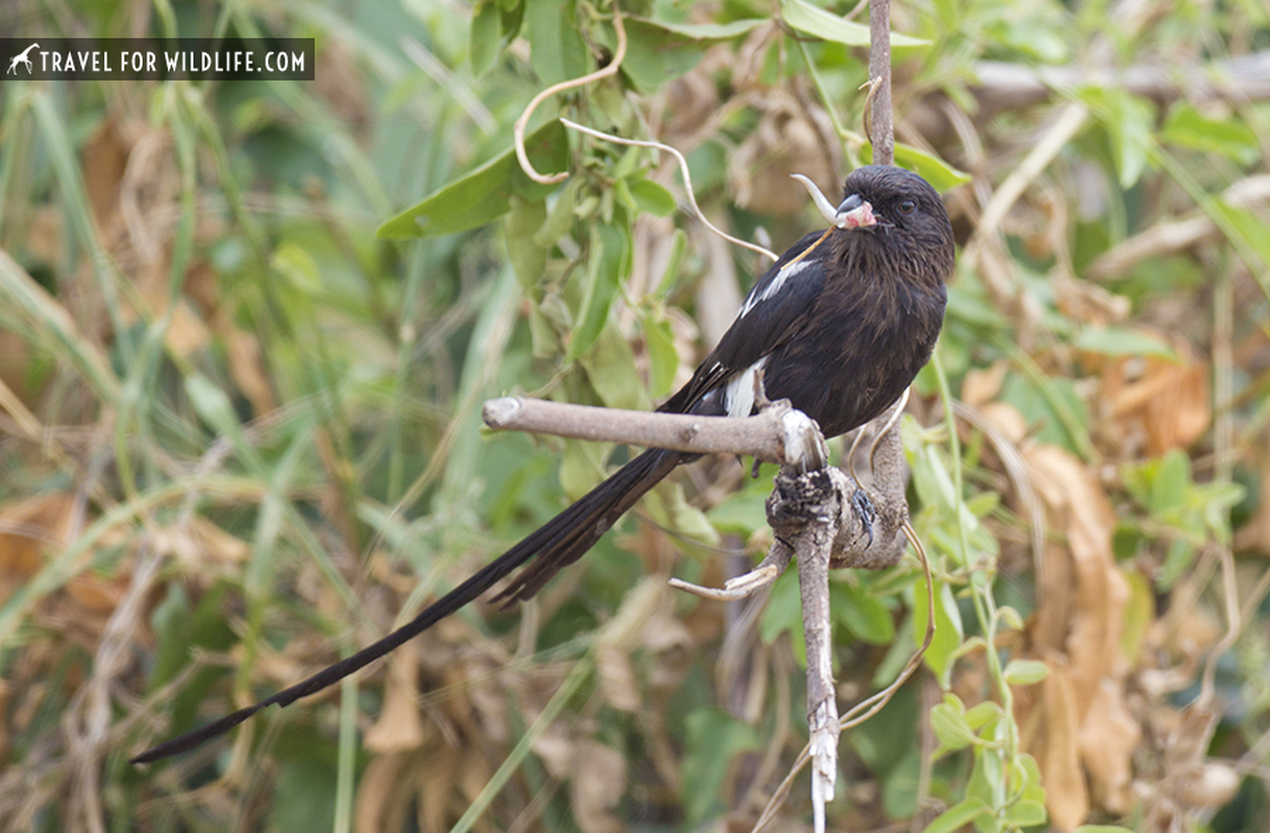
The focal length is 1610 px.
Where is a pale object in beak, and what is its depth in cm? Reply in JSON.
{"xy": [844, 211], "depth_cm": 62.1}
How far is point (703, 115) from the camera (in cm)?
84.6
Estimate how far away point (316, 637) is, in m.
0.873
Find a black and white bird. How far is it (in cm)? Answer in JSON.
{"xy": [782, 329], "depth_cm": 66.8}
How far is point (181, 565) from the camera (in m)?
0.858
